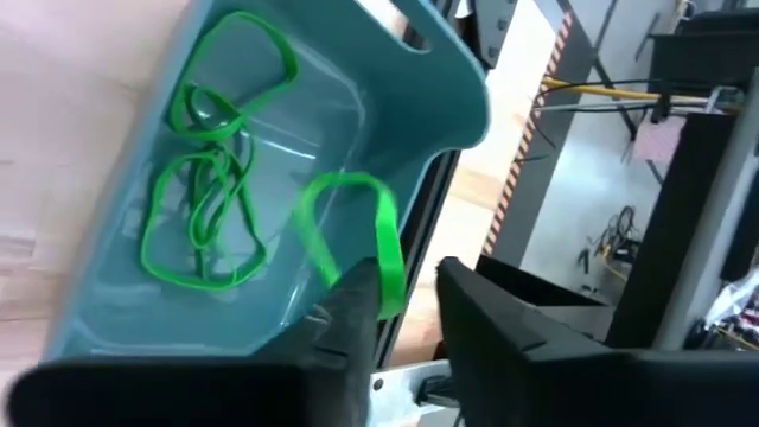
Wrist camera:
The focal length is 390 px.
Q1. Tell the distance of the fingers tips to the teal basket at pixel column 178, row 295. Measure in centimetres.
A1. 13.9 centimetres

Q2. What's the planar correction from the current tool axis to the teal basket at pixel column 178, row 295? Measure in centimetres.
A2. left: 11.0 centimetres; down: 5.1 centimetres

